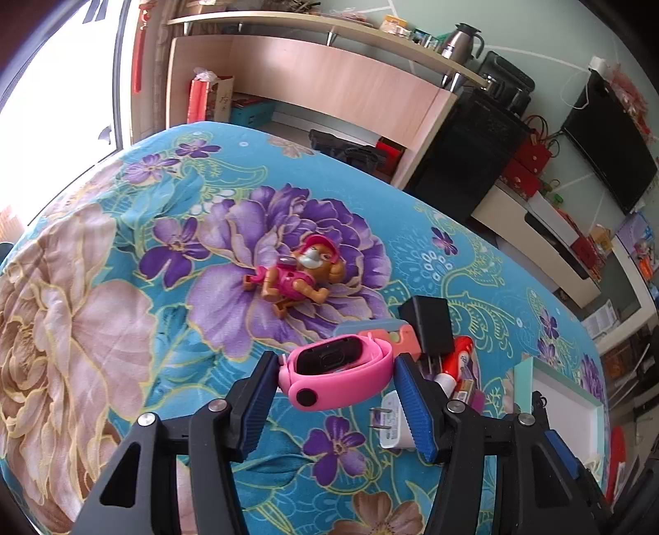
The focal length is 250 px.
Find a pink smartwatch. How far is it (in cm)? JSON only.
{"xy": [316, 366], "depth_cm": 11.9}
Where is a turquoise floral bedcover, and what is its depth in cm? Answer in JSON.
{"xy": [127, 315], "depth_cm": 14.4}
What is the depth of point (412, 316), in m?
0.207
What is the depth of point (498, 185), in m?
1.013
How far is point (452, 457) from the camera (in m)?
0.055
